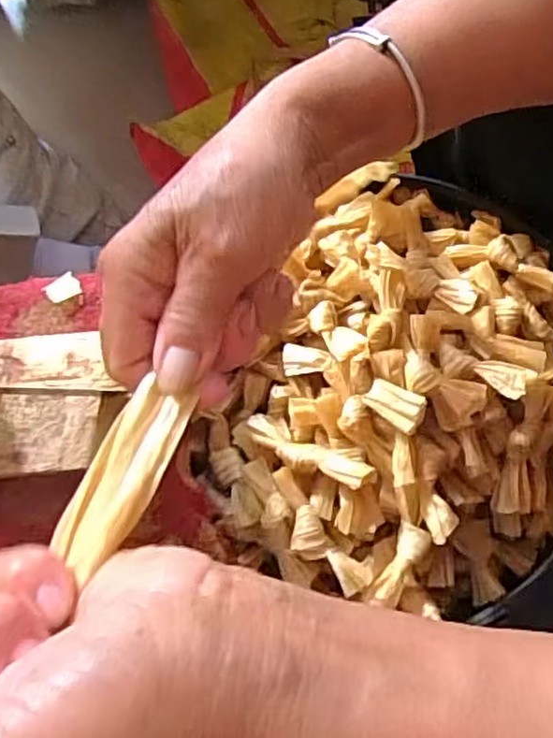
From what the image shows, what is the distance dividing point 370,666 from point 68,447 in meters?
0.211

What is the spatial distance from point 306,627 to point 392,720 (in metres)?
0.035

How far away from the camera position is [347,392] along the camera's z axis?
40.1 centimetres

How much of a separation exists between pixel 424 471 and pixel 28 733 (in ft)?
0.825

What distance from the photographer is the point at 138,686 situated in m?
0.187

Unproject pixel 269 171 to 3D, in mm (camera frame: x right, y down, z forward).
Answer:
(-2, -77, 238)

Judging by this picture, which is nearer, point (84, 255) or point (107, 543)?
point (107, 543)

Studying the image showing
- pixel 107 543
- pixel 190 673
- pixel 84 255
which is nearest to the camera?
pixel 190 673

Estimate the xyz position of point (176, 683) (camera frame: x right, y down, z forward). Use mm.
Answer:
(-20, 73, 190)

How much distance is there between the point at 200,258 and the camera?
23.5cm

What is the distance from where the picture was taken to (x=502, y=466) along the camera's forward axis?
0.403 m

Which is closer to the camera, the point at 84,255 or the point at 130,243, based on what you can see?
the point at 130,243

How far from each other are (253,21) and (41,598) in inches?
33.12

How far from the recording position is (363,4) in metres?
0.832

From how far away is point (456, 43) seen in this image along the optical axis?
0.257 m

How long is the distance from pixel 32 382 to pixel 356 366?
0.173 meters

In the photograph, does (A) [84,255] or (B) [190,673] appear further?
(A) [84,255]

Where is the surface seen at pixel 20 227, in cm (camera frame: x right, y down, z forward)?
(-24.8, -15.4, 69.5)

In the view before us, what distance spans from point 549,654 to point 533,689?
0.077ft

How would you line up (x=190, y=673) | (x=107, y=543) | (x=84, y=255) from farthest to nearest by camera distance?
(x=84, y=255) → (x=107, y=543) → (x=190, y=673)

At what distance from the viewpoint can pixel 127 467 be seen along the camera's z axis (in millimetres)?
247

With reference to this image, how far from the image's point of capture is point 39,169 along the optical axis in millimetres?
832

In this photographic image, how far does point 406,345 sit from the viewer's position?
39.5 cm
